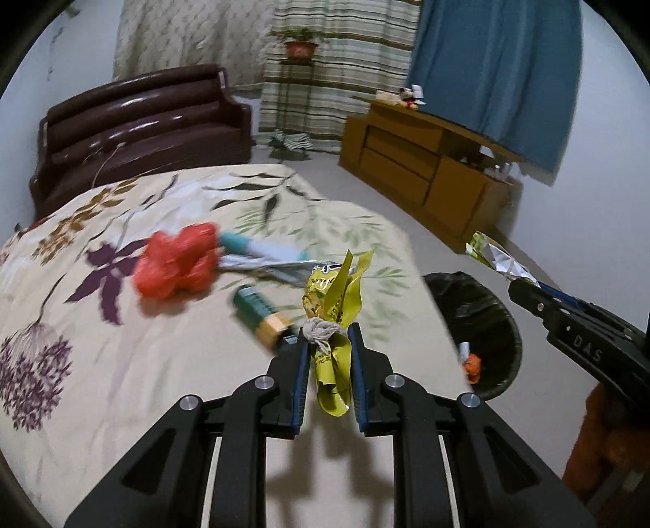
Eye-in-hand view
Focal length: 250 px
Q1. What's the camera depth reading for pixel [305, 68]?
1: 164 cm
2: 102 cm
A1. 1

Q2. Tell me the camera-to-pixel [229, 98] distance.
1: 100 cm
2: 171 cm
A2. 2

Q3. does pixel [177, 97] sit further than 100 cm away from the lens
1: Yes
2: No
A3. 1

